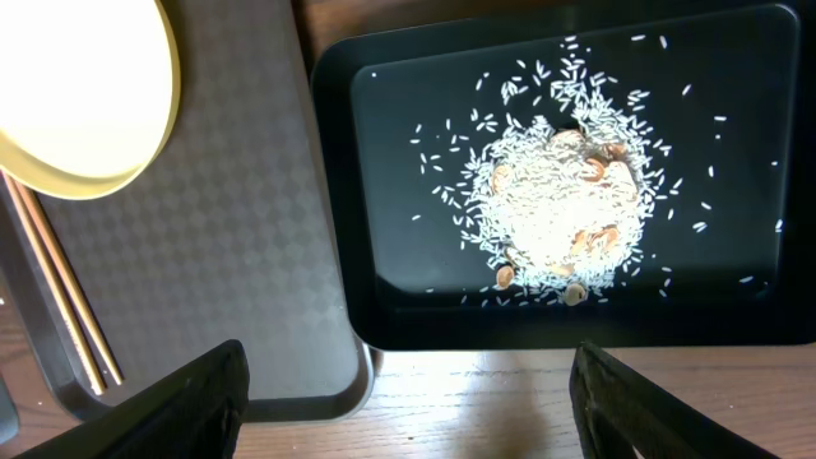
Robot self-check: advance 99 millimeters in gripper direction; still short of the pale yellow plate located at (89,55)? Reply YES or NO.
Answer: YES
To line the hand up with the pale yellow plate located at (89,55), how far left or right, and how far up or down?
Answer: Slide 218 millimeters left and 62 millimeters up.
